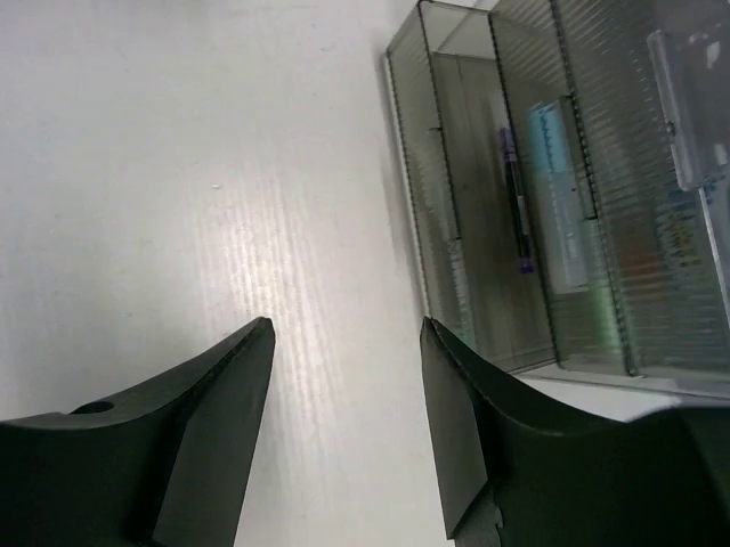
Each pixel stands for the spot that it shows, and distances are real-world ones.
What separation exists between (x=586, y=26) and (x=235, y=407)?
0.24 meters

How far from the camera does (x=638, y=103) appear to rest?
19.9 cm

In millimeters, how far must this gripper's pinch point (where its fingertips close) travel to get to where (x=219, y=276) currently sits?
143

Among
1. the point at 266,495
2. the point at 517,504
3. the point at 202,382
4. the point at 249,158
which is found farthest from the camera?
the point at 249,158

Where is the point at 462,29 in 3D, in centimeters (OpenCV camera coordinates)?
(6.6, -17.1, 30.2)

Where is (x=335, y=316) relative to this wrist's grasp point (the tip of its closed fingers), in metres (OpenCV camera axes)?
(-0.013, 0.007, 0.140)

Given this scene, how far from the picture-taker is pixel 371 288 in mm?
301

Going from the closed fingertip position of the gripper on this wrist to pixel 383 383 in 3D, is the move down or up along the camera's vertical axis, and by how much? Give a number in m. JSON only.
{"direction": "down", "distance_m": 0.052}

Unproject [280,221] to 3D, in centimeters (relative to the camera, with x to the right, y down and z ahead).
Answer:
(-5.4, -3.7, 28.3)

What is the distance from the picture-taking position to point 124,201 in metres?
0.25

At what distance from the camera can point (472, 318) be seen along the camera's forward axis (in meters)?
0.32

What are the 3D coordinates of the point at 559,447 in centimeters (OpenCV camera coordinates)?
(2.0, 1.8, 4.7)

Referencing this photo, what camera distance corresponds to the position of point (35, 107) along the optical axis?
9.51 inches

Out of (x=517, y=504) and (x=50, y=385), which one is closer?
(x=517, y=504)

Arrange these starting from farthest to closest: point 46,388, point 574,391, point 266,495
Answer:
point 574,391 > point 266,495 > point 46,388

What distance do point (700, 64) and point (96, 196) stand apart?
29.5 cm

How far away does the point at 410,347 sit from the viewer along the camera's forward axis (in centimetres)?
30.6

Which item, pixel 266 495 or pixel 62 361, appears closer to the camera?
pixel 62 361

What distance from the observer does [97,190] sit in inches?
9.73

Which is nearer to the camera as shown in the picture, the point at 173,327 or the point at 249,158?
the point at 173,327

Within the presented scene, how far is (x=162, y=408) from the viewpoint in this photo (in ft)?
0.25

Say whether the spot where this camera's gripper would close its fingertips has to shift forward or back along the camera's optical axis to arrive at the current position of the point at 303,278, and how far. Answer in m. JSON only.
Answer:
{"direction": "forward", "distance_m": 0.135}

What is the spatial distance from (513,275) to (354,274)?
0.12 meters

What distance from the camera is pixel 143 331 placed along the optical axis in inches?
9.72

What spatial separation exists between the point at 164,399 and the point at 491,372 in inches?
2.67

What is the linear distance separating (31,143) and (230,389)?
22.3 centimetres

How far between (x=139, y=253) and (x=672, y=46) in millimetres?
277
